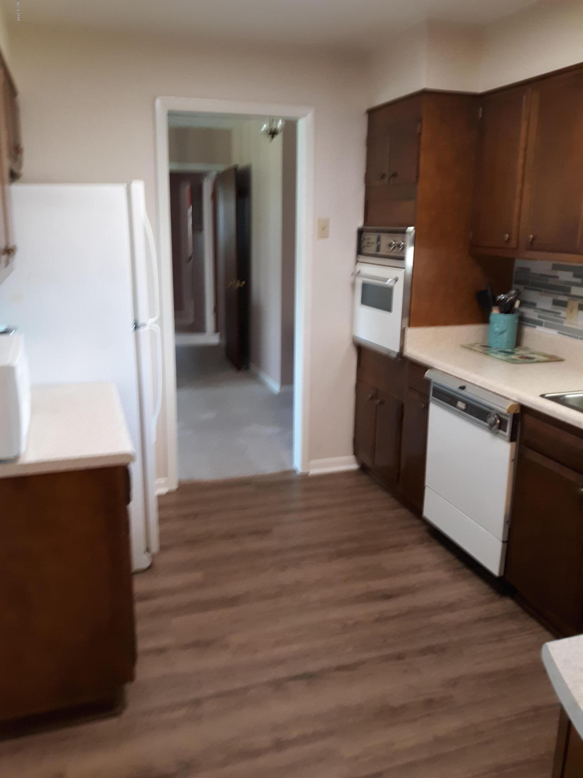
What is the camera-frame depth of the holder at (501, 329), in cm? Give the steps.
Edge pixels: (503, 313), (503, 351)
Actual size parallel to the image plane ~ 19.4 cm
Size in pixels = 351 - 313 = 38 px
Focal length ~ 630 px
Depth = focal length * actual size / size in pixels = 630 * 19.4 / 38 = 321.6 cm
